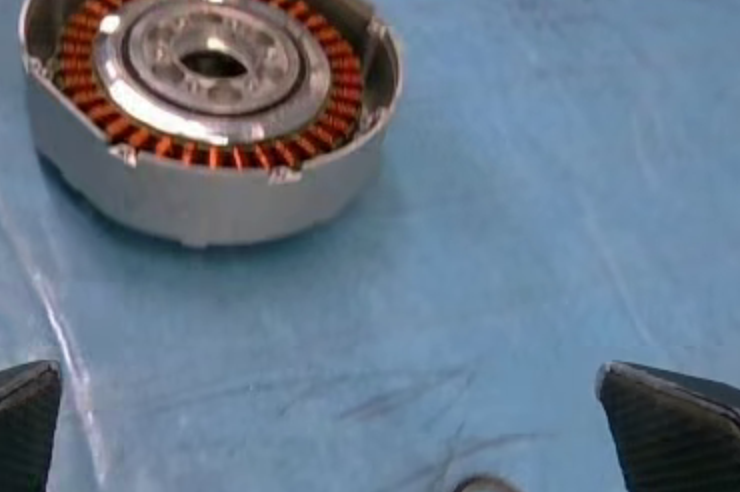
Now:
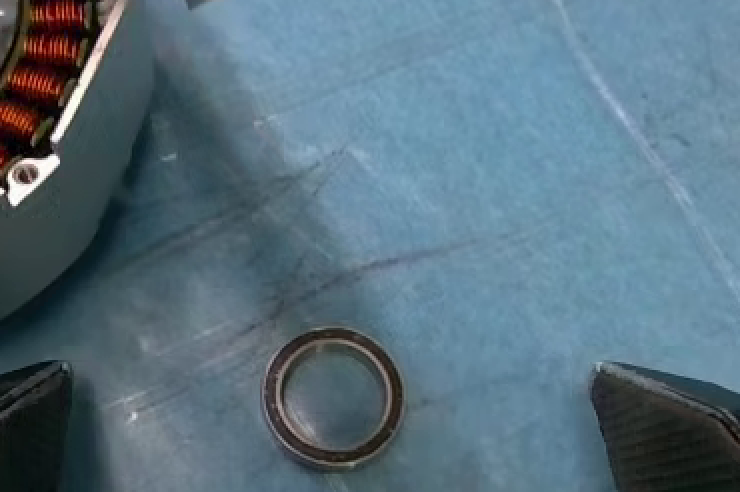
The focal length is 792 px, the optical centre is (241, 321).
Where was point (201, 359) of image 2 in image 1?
[400, 483]
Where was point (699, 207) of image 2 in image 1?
hidden
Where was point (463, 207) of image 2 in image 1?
[563, 406]
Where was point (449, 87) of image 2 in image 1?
[550, 324]
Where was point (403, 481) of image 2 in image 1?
out of view
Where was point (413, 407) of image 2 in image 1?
out of view
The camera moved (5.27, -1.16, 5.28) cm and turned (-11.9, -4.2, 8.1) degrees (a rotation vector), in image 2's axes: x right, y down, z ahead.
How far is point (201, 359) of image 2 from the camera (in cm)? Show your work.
Match in image 1: (400, 483)
Lens distortion: small
With the camera's turn undone = (400, 483) rotated by (11.9, 4.2, -8.1) degrees = (468, 290)
Shift in x = 468 − 201 = 267 px
Pixels from centre = 468 − 241 = 227 px
Depth = (focal length × move right − pixels from centre × move ahead) / shift = (792 × 5.27 − 227 × 5.28) / 267 = (4173.84 − 1198.56) / 267 = 2975.28 / 267 = 11.1 cm
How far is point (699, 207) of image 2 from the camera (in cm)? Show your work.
Match in image 1: hidden, so can't triangulate
Depth ≈ 12.5 cm
